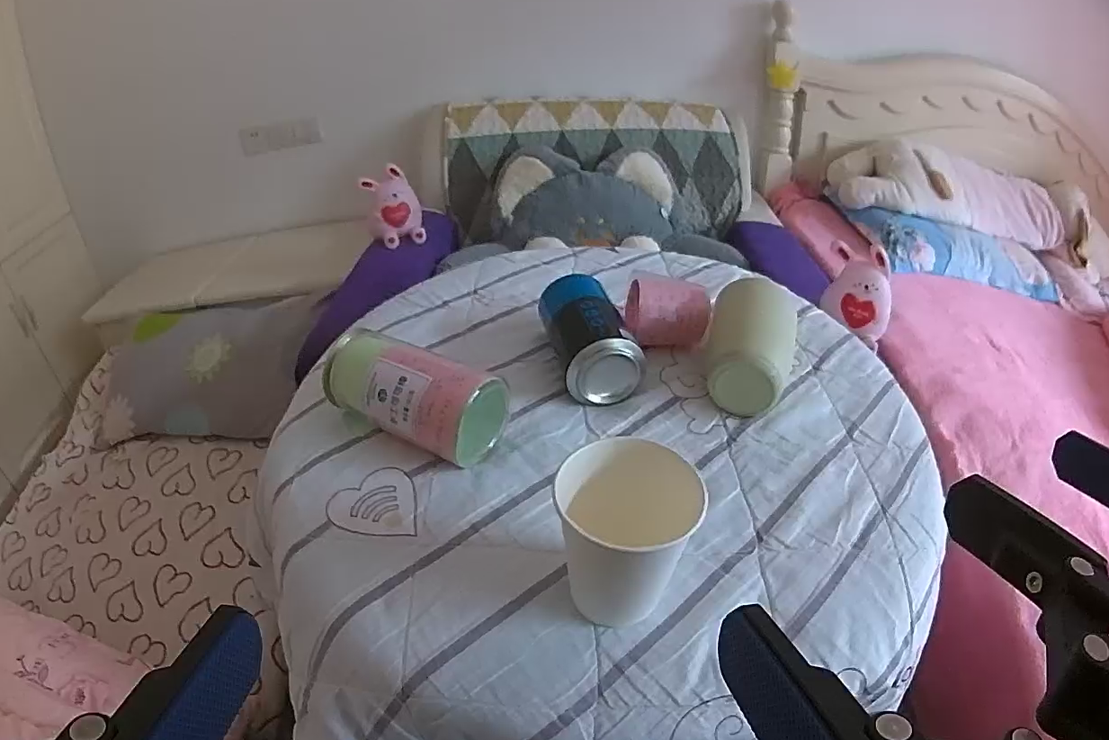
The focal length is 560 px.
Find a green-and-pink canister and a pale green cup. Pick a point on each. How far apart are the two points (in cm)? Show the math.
Green-and-pink canister: at (420, 397), depth ≈ 36.2 cm
Pale green cup: at (746, 345), depth ≈ 36.9 cm
Gap across the image ≈ 23.7 cm
Depth gap = 36.9 − 36.2 = 0.7 cm
Distance = √(gap across the image² + depth gap²) = √(23.7² + 0.7²) = 23.7 cm
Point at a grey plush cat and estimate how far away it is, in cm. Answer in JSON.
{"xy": [589, 205], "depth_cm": 98.9}
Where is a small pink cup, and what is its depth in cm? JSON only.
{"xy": [666, 311], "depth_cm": 43.6}
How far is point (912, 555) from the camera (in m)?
0.286
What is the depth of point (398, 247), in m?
1.008
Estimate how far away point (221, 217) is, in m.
1.459
